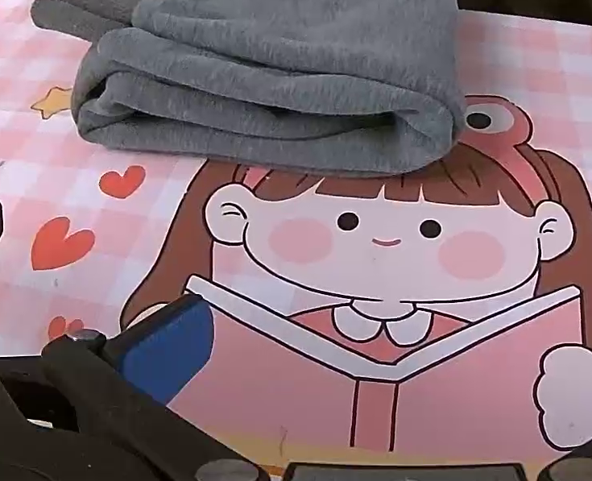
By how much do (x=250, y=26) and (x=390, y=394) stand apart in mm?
166

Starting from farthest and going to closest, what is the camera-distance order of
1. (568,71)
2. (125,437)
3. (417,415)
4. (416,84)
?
1. (568,71)
2. (416,84)
3. (417,415)
4. (125,437)

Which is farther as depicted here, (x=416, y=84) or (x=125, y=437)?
(x=416, y=84)

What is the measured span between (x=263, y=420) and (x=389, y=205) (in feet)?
0.385

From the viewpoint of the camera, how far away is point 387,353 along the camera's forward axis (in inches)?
8.76

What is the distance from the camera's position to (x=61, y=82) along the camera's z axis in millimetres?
369

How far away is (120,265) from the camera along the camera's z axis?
26.1 cm

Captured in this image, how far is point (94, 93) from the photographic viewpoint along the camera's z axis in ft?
0.950

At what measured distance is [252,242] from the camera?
0.265 meters

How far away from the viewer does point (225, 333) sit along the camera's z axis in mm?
235

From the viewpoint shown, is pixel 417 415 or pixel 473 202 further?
pixel 473 202

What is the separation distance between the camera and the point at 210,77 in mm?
252

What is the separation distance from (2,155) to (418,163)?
0.236 metres

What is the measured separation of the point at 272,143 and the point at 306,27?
2.36 inches

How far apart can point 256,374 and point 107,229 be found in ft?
0.351

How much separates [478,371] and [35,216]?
0.722ft

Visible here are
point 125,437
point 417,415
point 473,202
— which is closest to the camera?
point 125,437

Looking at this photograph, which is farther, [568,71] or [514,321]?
[568,71]

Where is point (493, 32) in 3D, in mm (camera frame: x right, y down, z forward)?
(131, -139, 373)

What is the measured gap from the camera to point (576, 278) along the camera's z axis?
0.235m

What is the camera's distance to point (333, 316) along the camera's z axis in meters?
0.236

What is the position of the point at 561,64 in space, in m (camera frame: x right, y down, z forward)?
(0.168, -0.111, 0.344)

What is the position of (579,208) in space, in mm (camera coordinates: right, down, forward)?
(133, -13, 261)
